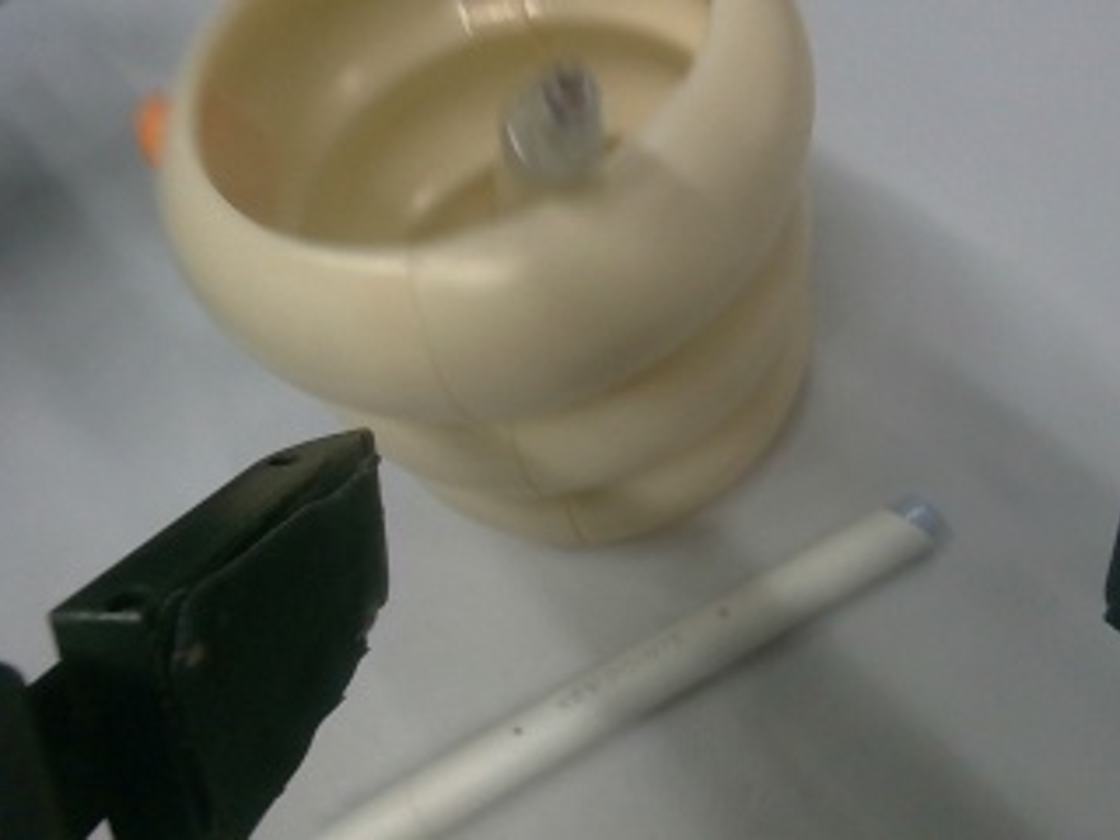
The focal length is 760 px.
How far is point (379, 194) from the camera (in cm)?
16.1
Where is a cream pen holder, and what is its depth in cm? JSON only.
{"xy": [505, 334], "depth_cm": 9.6}
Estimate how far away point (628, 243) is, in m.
0.094
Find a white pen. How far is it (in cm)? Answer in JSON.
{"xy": [663, 677], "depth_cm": 15.3}
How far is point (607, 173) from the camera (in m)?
0.092
